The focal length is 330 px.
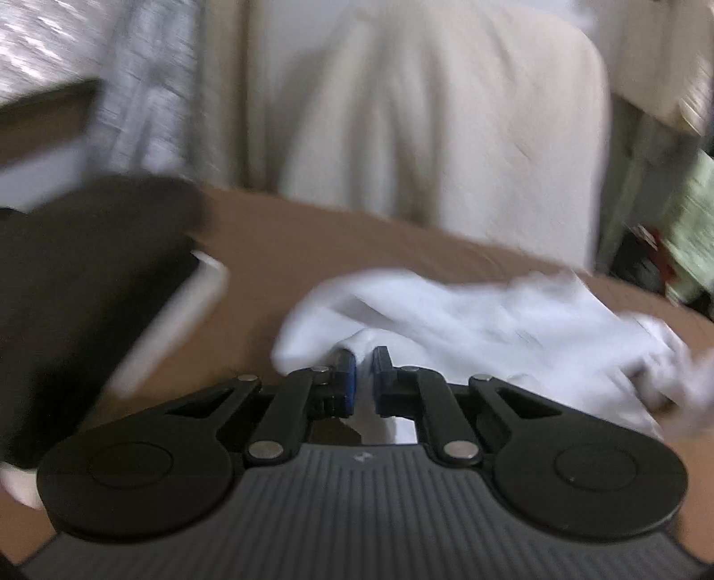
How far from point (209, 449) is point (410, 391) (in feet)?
0.199

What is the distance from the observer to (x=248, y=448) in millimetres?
64

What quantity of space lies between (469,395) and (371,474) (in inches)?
1.80

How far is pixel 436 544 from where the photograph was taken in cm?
4.1

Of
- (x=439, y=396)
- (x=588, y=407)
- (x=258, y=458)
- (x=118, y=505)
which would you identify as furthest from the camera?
(x=588, y=407)

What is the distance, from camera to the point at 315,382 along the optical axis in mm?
102

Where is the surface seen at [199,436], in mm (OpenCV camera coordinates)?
(-37, 33, 64)

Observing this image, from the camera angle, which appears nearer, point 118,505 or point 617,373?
point 118,505

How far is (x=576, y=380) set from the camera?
13.41 inches

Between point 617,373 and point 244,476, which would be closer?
point 244,476

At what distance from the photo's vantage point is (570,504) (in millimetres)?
43

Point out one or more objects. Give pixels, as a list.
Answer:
- brown table [290,240]
- crumpled white garment [482,325]

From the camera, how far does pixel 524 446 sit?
0.061m

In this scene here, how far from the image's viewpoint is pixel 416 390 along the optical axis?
0.320ft

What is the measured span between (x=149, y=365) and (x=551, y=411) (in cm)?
37.1

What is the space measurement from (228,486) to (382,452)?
1.28 inches

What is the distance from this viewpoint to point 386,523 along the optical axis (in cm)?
4.6

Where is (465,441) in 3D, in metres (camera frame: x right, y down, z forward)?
(0.023, 0.034, 0.067)
